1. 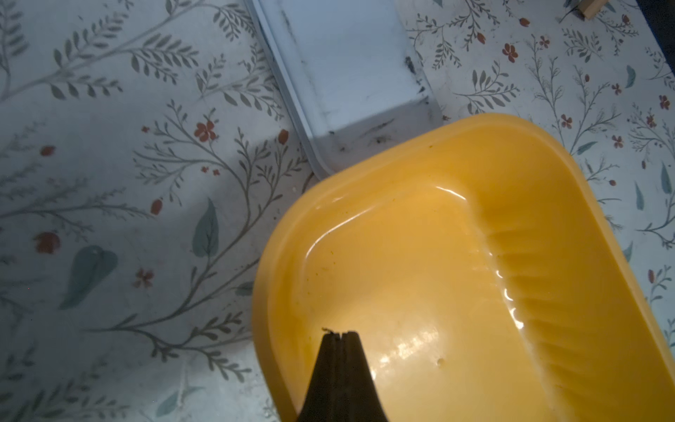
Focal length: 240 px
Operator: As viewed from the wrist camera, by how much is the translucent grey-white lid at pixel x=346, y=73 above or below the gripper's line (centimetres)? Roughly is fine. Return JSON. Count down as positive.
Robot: {"down_cm": -9}
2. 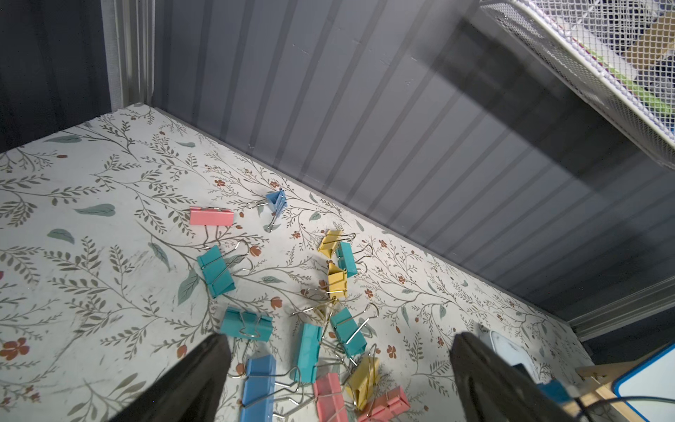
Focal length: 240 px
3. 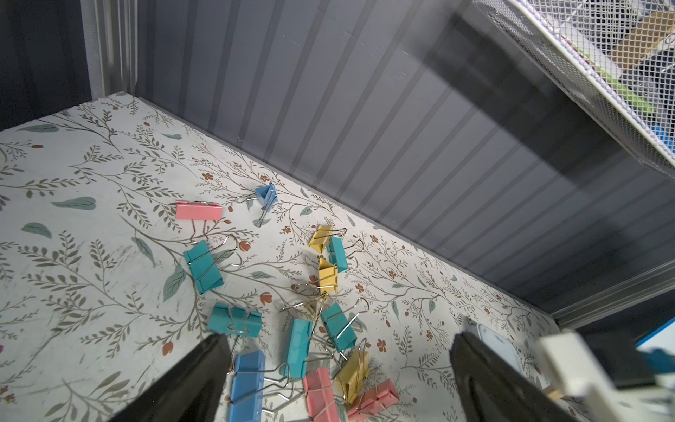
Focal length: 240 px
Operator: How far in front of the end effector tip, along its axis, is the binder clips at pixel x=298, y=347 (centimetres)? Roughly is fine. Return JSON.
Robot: {"answer_cm": 10}
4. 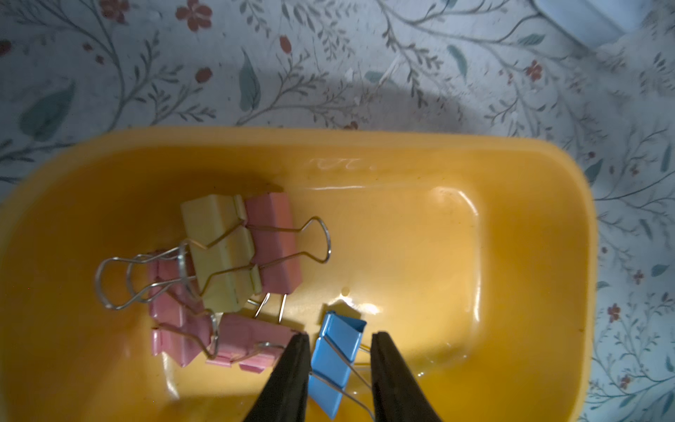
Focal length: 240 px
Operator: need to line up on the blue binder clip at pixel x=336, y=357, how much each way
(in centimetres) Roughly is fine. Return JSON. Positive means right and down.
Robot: {"right_cm": 0, "down_cm": 5}
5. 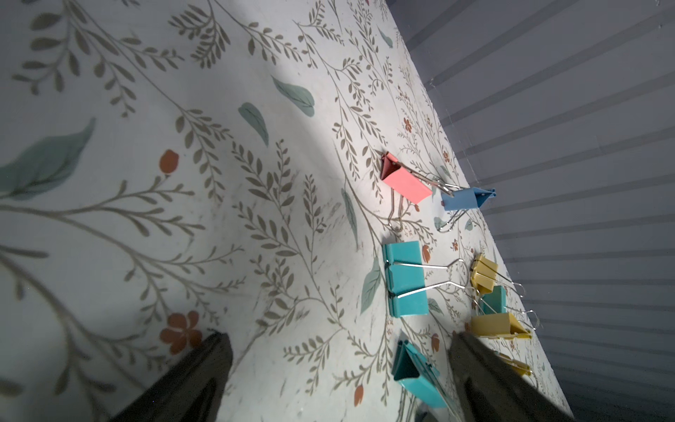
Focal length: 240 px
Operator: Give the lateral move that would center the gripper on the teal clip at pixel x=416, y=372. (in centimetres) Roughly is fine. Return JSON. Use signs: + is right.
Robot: {"right_cm": 5}
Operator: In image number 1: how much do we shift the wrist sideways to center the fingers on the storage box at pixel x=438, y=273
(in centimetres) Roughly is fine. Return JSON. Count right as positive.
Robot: {"right_cm": 7}
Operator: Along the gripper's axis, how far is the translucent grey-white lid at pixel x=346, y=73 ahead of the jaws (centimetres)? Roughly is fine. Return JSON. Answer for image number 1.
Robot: {"answer_cm": 10}
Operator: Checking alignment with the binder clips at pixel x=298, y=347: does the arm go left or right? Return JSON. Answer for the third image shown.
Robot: {"answer": "left"}
